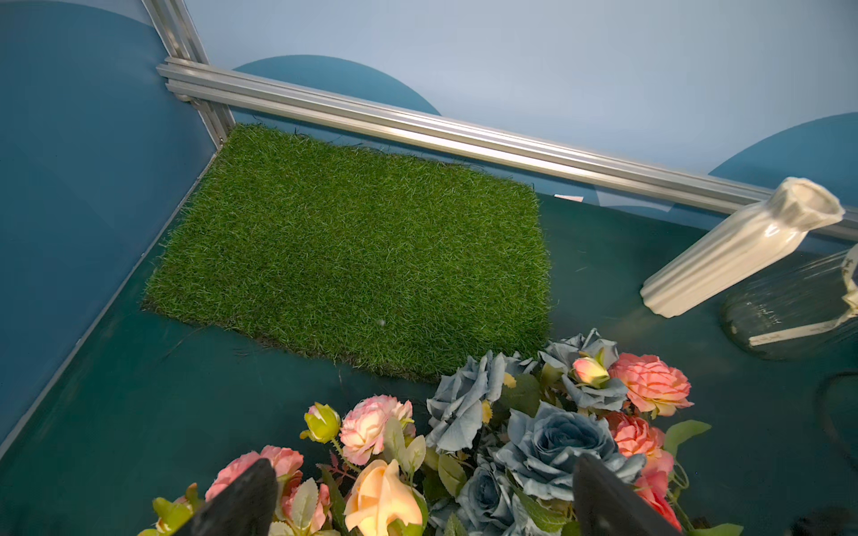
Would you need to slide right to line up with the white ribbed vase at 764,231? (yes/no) yes
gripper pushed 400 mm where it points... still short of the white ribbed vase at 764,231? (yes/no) no
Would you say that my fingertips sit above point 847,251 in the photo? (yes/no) no
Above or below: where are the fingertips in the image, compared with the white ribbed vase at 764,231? below
